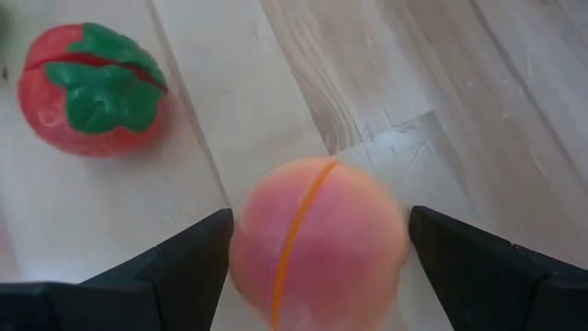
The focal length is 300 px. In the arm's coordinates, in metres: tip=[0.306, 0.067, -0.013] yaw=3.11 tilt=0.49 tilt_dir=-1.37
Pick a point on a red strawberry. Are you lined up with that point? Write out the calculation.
Red strawberry: pixel (92, 87)
Spot straight below the gripper: (323, 218)
Error right in the picture: about -0.069 m
Error up in the picture: about 0.039 m
Picture right, in the arm's axes = (cos(yaw), sin(yaw)) = (cos(3.11), sin(3.11)) = (-1.000, 0.032)
Picture up, in the arm's axes = (-sin(yaw), cos(yaw)) = (-0.032, -1.000)
Move = error right * picture right + error up * picture up = -0.069 * (-1.000, 0.032) + 0.039 * (-0.032, -1.000) = (0.068, -0.041) m
Goal = tip + move = (0.306, 0.067) + (0.068, -0.041) = (0.374, 0.026) m
Distance to move = sqrt(0.068^2 + (-0.041)^2) = 0.079 m
Lined up (within 0.02 m)? 0.079 >= 0.02, so no
